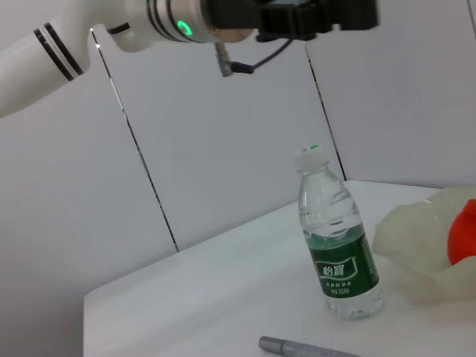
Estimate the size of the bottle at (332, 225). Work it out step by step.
Physical span: about 17.8 cm
Edge pixels: (307, 148), (362, 318)
Span in the image = sqrt((362 - 307)^2 + (318 - 148)^2) = 179 px
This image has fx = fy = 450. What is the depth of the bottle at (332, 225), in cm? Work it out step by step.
Depth = focal length * physical span / span in the image = 450 * 17.8 / 179 = 44.7 cm
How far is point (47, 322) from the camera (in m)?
0.84
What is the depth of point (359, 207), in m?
0.80
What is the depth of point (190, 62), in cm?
88.4
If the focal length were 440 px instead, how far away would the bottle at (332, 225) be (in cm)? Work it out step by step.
Depth = focal length * physical span / span in the image = 440 * 17.8 / 179 = 43.8 cm
